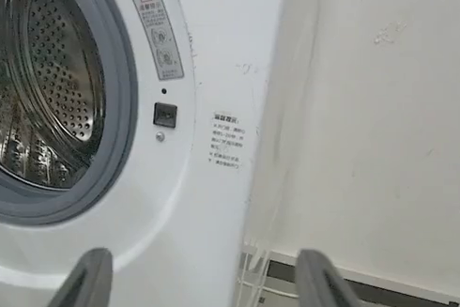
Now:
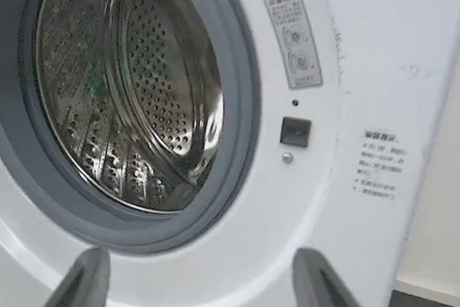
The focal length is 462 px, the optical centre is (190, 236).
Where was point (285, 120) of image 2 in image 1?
[157, 105]
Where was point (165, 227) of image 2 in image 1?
[60, 200]
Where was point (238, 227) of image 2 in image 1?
[124, 196]
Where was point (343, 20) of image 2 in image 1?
[193, 26]
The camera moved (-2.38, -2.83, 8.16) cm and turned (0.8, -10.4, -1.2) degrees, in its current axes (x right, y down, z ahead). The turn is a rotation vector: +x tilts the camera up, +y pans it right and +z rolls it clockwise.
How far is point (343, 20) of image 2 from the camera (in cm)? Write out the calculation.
In image 1: (193, 26)
Lens distortion: small
Corrected for the turn = (193, 26) rotated by (-0.8, 10.4, 1.2) degrees = (282, 31)
Disparity in x = 282 - 343 = -61 px
Pixels from centre = 282 - 190 = 92 px
Depth = (focal length * move right - pixels from centre * move ahead) / disparity = (462 * (-2.38) - 92 * 8.16) / (-61) = (-1099.56 - 750.72) / (-61) = -1850.28 / (-61) = 30.3 cm
